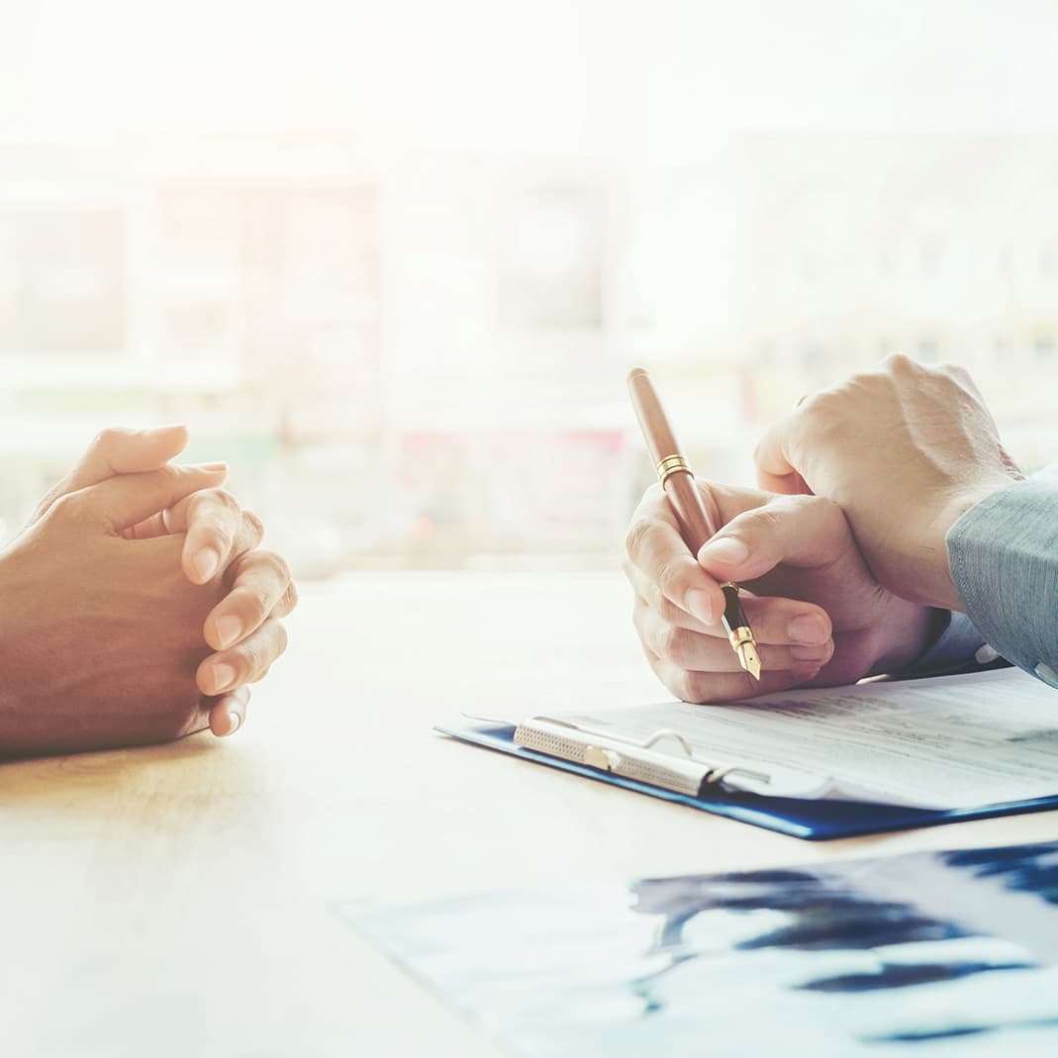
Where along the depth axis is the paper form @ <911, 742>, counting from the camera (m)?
0.720m
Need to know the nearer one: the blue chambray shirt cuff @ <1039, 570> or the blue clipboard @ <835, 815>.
the blue clipboard
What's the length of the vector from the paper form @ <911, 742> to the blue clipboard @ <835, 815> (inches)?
4.6in
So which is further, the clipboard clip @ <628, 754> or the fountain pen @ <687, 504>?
the fountain pen
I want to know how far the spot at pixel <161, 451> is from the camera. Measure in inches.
33.3in
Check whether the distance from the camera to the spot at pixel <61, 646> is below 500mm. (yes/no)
no
